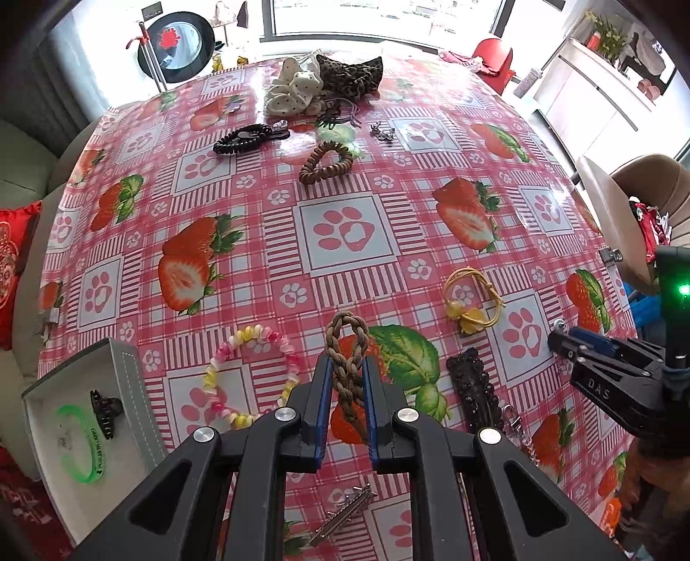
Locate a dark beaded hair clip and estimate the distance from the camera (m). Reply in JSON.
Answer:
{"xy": [474, 388], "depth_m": 0.172}

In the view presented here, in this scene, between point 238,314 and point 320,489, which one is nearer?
point 320,489

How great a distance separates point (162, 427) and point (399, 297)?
214mm

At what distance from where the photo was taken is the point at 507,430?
0.542 ft

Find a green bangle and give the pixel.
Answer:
(79, 444)

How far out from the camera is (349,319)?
5.40 inches

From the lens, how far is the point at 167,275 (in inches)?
7.56

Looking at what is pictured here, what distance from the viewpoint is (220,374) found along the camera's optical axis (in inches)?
6.68

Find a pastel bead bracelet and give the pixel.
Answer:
(255, 370)

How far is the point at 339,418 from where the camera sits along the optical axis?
0.545ft

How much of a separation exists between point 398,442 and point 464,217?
218 mm

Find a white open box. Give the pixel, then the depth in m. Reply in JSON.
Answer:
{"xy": [129, 388], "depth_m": 0.135}

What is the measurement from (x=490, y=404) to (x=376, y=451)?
139mm

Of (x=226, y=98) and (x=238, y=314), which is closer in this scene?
(x=238, y=314)

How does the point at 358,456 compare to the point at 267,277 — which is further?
the point at 267,277

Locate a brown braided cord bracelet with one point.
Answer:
(345, 327)

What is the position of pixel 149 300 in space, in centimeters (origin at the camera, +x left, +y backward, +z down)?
(17.1, -18.4, 0.5)

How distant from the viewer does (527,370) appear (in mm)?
182

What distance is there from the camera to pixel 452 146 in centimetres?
26.6

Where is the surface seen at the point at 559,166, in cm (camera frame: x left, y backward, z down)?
(-34.3, -29.0, -20.8)

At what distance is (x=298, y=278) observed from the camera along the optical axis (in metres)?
0.198

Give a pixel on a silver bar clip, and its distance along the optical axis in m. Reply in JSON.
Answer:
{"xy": [345, 508], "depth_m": 0.140}

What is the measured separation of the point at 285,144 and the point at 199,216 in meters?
0.120
